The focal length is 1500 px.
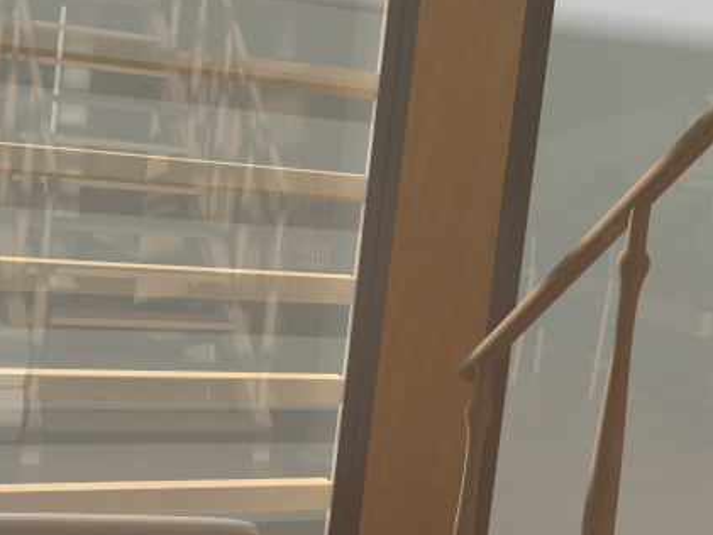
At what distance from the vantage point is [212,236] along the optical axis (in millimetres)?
4273

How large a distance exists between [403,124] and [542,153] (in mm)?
501

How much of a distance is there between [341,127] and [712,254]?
145 cm

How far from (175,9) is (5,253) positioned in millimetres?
792

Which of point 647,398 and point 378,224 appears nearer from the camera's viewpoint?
point 378,224

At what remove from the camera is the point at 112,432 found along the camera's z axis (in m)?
4.25

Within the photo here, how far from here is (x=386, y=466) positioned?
15.1 feet

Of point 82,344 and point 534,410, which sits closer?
point 82,344

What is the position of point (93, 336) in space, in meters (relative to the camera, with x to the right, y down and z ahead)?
(-0.71, 0.19, 4.18)

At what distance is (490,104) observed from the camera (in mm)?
4564

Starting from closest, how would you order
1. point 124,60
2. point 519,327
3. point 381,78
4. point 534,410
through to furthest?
point 519,327
point 124,60
point 381,78
point 534,410

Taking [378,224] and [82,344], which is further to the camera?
[378,224]

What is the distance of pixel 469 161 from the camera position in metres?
4.57

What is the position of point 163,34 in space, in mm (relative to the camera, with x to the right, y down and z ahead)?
(-518, -630, 4127)

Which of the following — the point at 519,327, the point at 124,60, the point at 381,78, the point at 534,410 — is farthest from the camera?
the point at 534,410

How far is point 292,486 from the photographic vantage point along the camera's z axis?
4.50 m

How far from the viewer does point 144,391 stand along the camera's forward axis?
427cm

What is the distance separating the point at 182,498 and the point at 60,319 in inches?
25.2

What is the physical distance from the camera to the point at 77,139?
4076 mm

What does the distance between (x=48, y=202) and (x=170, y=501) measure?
3.05ft

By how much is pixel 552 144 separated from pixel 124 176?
137 cm

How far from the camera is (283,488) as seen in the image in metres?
4.49

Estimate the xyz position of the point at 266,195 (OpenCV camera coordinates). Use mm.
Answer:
(-252, -205, 4320)
